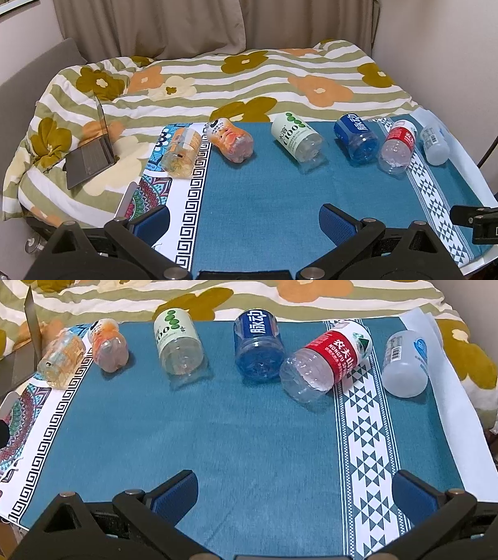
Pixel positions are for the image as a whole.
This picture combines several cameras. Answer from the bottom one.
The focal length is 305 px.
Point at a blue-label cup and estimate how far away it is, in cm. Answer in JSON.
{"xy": [257, 346], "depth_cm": 36.0}
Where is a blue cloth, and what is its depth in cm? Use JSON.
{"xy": [246, 444], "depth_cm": 34.0}
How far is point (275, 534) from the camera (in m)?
0.28
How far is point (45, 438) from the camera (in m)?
0.33
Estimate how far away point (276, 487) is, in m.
0.31
